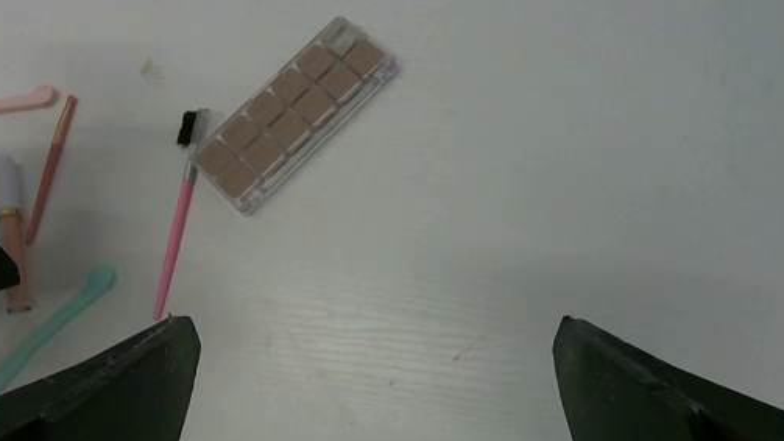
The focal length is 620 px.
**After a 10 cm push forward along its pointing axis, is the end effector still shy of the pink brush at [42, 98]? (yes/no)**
yes

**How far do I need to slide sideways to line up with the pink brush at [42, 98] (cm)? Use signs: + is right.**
-22.1

